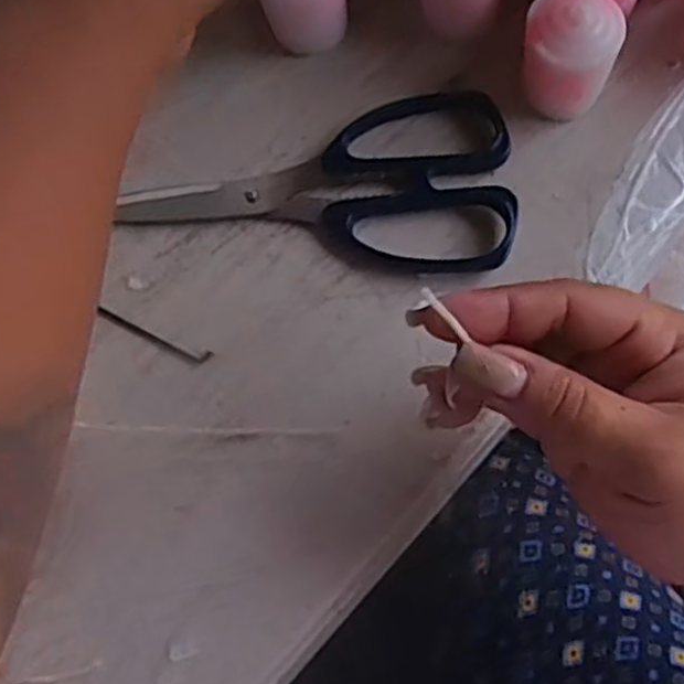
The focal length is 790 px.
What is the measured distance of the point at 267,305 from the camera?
0.322 meters

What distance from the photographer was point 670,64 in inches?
13.36

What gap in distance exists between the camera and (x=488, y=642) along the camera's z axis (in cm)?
41.7

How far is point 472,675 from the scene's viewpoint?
0.414m

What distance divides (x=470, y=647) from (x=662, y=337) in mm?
265

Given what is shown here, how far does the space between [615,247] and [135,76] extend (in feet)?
0.633

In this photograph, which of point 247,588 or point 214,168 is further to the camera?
point 214,168

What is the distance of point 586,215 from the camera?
0.323m

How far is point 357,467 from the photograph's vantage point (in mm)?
300

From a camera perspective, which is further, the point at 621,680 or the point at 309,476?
the point at 621,680

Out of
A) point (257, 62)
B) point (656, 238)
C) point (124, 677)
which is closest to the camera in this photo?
point (124, 677)

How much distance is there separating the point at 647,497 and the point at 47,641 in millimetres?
215

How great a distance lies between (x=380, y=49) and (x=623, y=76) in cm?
10.7

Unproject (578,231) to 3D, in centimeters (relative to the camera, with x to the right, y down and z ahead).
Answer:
(9.7, -4.5, 32.1)

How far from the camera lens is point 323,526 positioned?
294 mm

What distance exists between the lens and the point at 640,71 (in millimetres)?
340

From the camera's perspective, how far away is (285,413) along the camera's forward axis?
0.308m

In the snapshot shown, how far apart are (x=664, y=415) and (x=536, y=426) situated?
0.035m

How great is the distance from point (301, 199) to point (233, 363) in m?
0.073

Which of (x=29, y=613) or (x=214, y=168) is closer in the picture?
(x=29, y=613)

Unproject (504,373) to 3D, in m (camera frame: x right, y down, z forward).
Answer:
(0.046, 0.009, 0.221)

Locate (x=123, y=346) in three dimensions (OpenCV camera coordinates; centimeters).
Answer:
(-8.4, 0.3, 32.2)

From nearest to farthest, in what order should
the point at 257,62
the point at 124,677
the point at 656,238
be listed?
the point at 124,677 < the point at 656,238 < the point at 257,62
